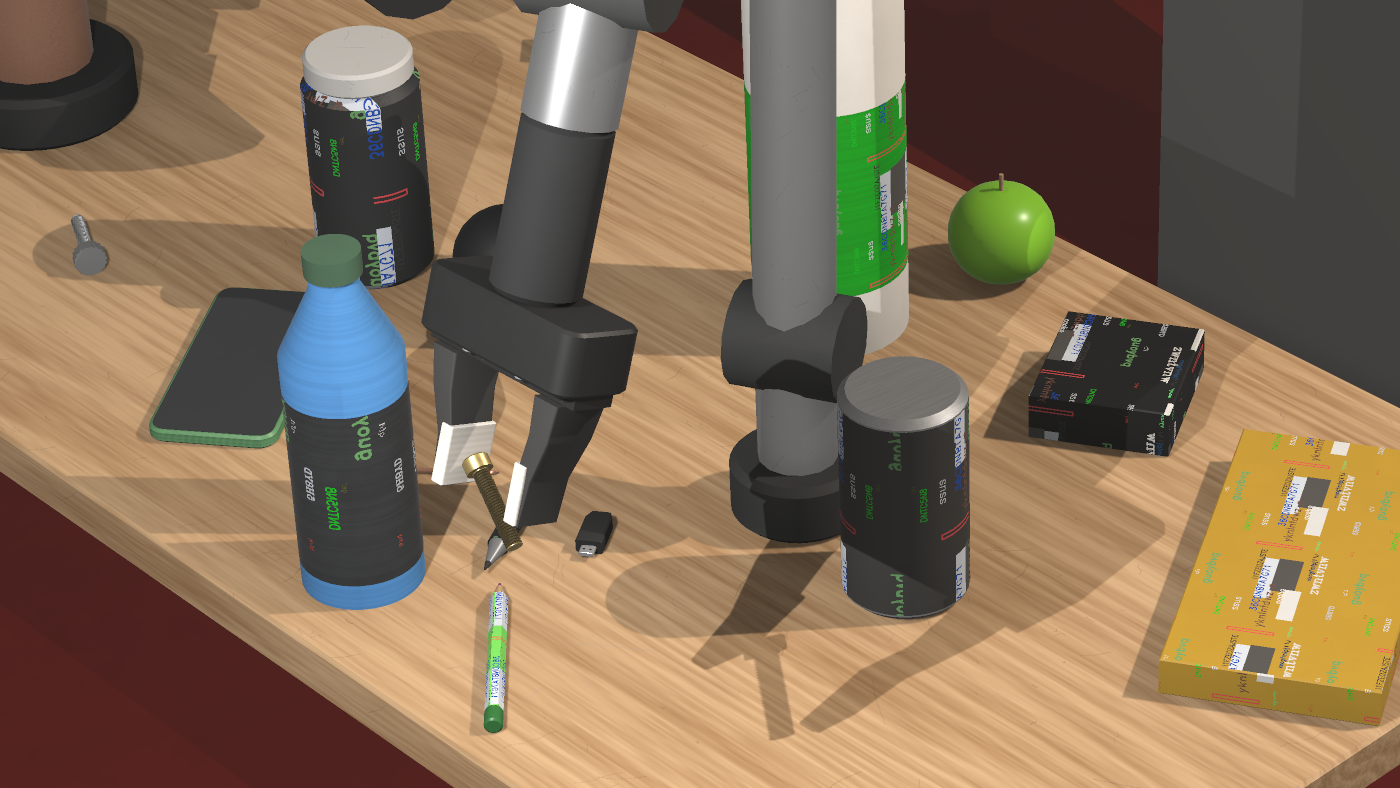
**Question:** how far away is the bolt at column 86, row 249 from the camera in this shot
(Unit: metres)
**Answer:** 2.51 m.

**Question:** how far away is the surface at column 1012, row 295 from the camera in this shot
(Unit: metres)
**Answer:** 2.46 m.

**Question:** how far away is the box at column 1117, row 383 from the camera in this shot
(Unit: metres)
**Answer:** 2.33 m.

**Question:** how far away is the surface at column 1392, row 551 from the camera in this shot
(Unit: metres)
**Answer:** 2.20 m.

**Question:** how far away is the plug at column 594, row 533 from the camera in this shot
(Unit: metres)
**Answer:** 2.27 m.

